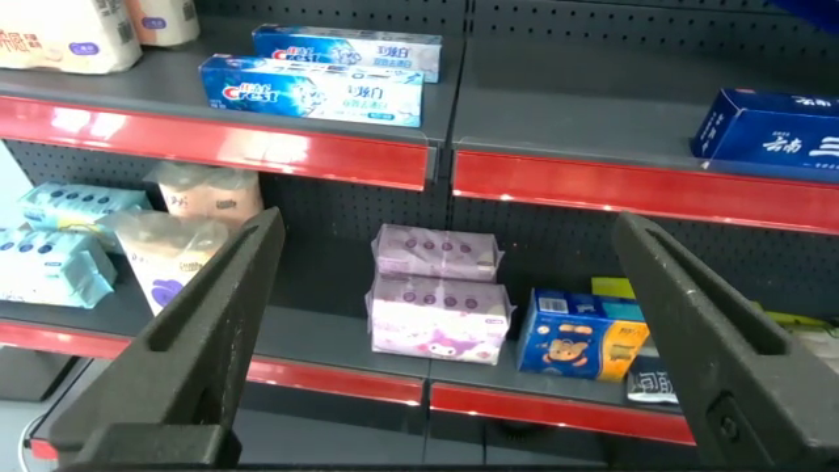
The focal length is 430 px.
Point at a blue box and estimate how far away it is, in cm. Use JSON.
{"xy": [586, 332], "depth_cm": 58.7}
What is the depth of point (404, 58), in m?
0.450
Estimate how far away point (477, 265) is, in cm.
69.8
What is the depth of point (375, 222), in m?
0.823
